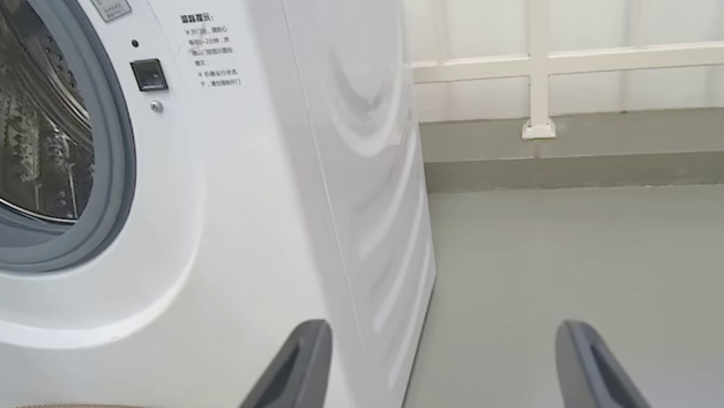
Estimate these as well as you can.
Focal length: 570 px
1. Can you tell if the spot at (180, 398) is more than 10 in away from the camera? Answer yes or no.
yes
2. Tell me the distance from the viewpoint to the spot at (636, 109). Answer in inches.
49
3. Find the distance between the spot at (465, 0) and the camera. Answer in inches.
45
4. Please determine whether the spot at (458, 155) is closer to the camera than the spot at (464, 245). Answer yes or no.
no
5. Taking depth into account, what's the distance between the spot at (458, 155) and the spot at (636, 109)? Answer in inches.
17
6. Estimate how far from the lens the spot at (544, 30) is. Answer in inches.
43
